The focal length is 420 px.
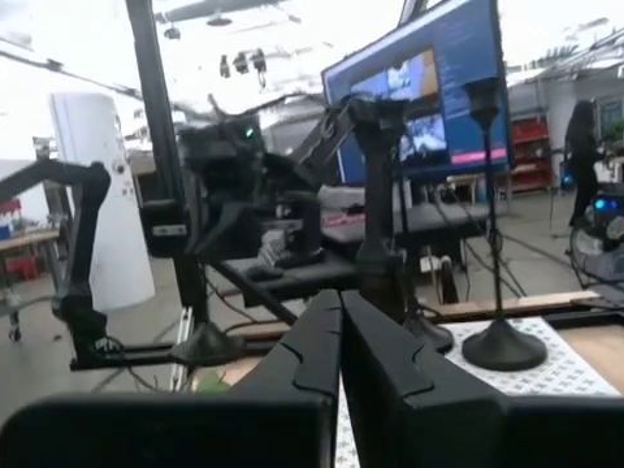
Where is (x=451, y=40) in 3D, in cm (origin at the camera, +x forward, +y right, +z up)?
(101.7, 33.4, 46.2)

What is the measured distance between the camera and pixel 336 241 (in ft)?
3.95

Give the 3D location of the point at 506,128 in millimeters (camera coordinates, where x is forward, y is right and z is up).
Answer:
(989, 450, 246)

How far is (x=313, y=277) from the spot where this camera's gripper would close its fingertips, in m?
1.01

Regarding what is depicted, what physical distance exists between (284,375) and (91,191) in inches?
37.05

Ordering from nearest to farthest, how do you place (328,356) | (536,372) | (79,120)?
(328,356) < (536,372) < (79,120)

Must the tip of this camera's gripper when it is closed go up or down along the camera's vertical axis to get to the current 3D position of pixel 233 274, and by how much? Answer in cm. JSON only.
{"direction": "down", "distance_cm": 5.9}

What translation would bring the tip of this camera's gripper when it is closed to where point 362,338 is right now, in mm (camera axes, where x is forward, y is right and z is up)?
(-31, 2, 0)

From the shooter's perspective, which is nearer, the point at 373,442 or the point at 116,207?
the point at 373,442

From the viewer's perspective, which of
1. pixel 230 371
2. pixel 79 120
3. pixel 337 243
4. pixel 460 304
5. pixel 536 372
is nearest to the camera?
pixel 536 372

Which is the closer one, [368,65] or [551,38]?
[368,65]

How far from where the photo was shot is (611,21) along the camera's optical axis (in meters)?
4.35

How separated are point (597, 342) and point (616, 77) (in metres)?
4.51

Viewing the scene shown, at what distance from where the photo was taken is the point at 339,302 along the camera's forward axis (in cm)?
9.7

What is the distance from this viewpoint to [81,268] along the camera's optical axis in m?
0.80

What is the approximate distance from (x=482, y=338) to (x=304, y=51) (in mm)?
4696

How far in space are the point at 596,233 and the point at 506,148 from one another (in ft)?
9.23

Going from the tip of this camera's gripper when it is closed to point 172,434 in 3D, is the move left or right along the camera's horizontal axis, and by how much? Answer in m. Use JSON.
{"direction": "left", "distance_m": 0.019}

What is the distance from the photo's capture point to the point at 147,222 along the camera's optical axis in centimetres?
46.8

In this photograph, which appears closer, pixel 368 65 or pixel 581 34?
pixel 368 65

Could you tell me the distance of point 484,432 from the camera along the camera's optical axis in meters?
0.04

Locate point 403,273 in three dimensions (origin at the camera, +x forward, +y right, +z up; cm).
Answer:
(72.7, 15.6, -6.8)

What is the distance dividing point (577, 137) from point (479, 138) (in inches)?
142.84

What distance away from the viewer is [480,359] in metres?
0.35

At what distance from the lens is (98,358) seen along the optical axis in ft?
2.68

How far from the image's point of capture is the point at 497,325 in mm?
376
